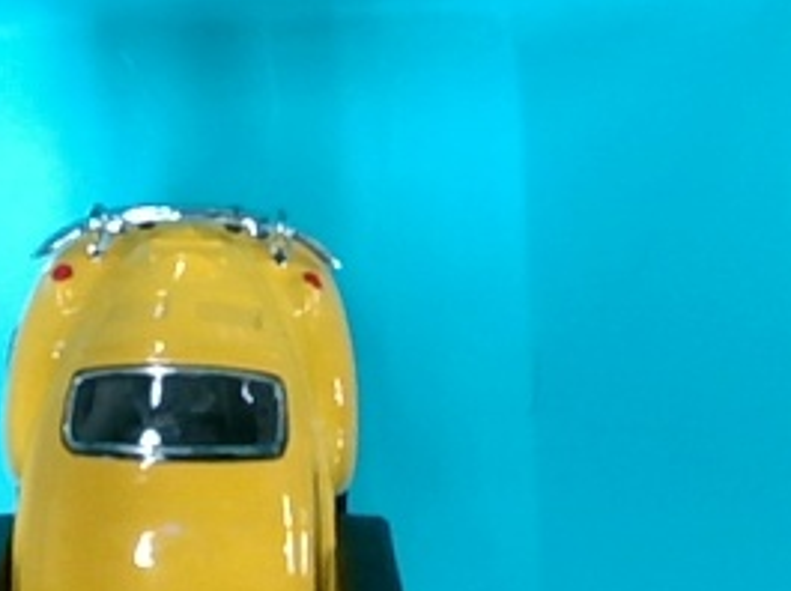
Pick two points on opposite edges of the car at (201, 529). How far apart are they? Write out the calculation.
Physical span ≈ 4.0 cm
Edges: (14, 527), (342, 532)
Span in the image = √((342 − 14)² + (532 − 527)²) = 328 px
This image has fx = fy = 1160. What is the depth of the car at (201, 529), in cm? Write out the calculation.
Depth = focal length × physical span ÷ span in the image = 1160 × 4.0 ÷ 328 = 14.1 cm
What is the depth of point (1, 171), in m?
0.223
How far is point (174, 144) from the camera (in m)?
0.230
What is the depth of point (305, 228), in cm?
23.7
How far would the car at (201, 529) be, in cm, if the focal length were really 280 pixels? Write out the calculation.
Depth = focal length × physical span ÷ span in the image = 280 × 4.0 ÷ 328 = 3.4 cm
